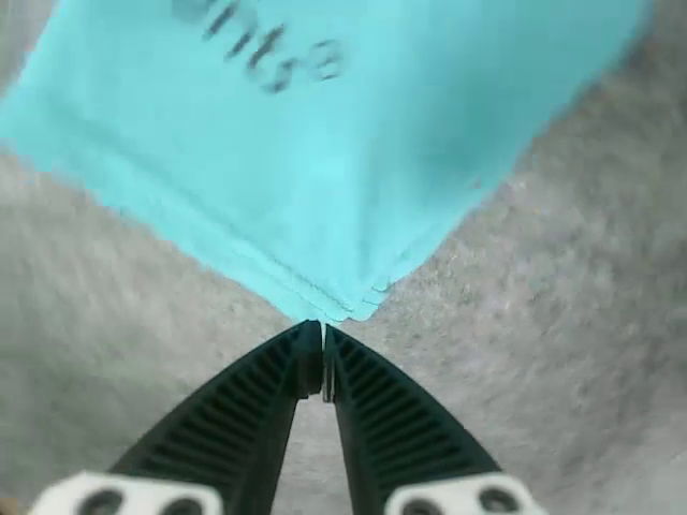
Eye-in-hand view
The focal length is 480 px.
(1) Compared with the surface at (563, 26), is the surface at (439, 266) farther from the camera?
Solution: yep
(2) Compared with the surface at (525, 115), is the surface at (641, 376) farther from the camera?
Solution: yep
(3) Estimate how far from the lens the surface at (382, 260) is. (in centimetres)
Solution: 20.5 cm
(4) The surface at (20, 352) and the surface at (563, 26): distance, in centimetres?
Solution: 26.8 cm
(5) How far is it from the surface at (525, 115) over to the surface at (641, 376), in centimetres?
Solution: 13.6 cm
